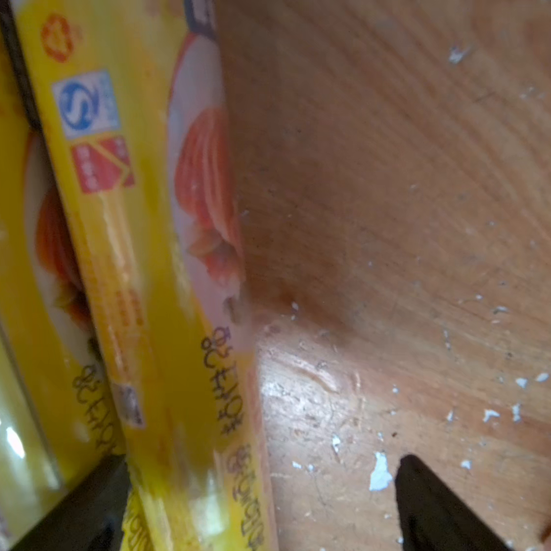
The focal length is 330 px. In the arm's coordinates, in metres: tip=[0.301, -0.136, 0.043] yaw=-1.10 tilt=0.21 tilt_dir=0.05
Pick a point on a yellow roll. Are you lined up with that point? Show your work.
Yellow roll: pixel (168, 355)
Spot straight below the gripper: (256, 470)
Error right in the picture ≈ -0.022 m
Error up in the picture ≈ 0.039 m
Picture right, in the arm's axes = (cos(yaw), sin(yaw)) = (cos(-1.10), sin(-1.10)) = (0.454, -0.891)
Picture up, in the arm's axes = (-sin(yaw), cos(yaw)) = (0.891, 0.454)
Move = error right · picture right + error up · picture up = -0.022 · (0.454, -0.891) + 0.039 · (0.891, 0.454) = (0.025, 0.037) m
Goal = tip + move = (0.301, -0.136) + (0.025, 0.037) = (0.326, -0.099) m
Length of the move = √(0.025² + 0.037²) = 0.045 m
Lined up (within 0.02 m)? 0.045 ≥ 0.02, so no
